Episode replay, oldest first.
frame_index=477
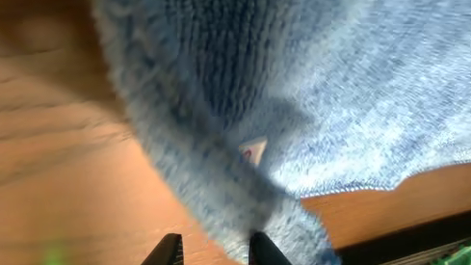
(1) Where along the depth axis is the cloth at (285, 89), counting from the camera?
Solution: 9.5 centimetres.
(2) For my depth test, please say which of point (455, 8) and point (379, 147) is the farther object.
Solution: It would be point (379, 147).
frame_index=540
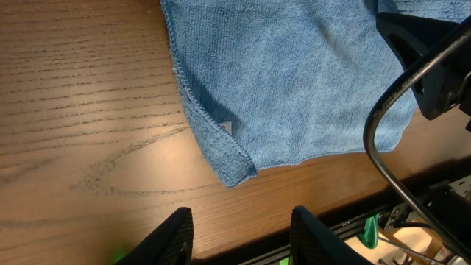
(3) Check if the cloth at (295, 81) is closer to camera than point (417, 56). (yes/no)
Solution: No.
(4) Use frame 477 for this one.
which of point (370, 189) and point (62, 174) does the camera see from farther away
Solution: Probably point (370, 189).
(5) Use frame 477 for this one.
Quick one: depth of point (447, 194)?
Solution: I'd say 23.0 centimetres.
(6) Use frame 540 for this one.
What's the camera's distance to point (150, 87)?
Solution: Somewhere near 17.4 centimetres.
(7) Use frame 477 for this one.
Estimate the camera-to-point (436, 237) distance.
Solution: Close to 28.1 centimetres.
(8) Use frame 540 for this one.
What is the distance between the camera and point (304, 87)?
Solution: The depth is 21.8 centimetres.
